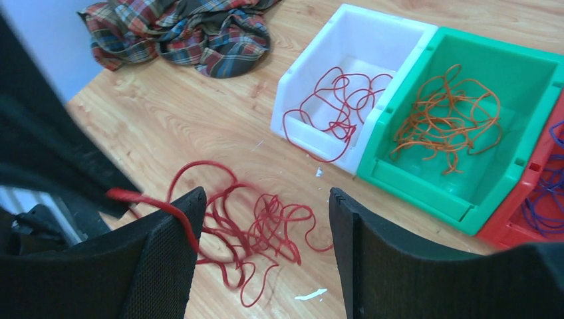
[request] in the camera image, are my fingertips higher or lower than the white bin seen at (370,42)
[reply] Lower
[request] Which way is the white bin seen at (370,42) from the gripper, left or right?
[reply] Right
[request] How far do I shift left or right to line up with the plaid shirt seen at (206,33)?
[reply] 11.5 cm left
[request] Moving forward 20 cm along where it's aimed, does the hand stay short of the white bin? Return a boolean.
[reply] True
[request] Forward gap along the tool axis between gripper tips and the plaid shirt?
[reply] 37.7 cm
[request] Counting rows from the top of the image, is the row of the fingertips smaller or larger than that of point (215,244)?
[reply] Smaller
